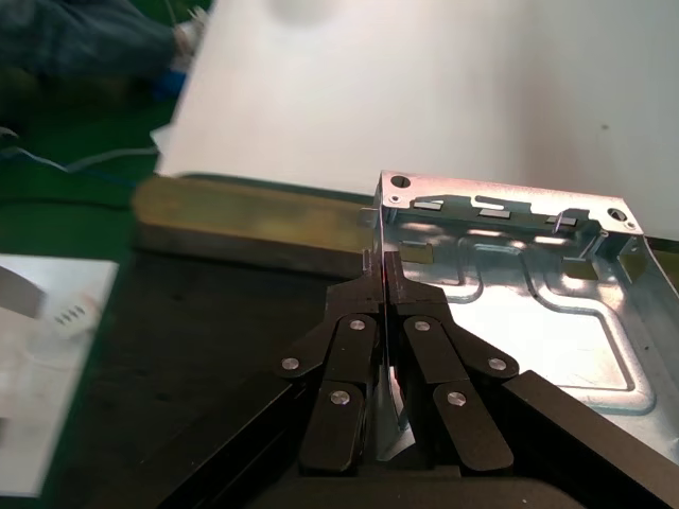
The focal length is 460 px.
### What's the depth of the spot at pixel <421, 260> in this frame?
18.9 cm

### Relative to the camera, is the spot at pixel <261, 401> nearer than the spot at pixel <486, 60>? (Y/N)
Y

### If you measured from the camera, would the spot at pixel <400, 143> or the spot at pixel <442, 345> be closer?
the spot at pixel <442, 345>

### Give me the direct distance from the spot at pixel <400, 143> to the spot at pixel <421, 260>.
22.5 cm

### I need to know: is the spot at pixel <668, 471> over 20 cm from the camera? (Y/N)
N

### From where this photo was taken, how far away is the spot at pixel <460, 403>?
8.5 cm

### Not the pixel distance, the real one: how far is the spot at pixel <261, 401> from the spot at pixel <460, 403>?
3.7 cm

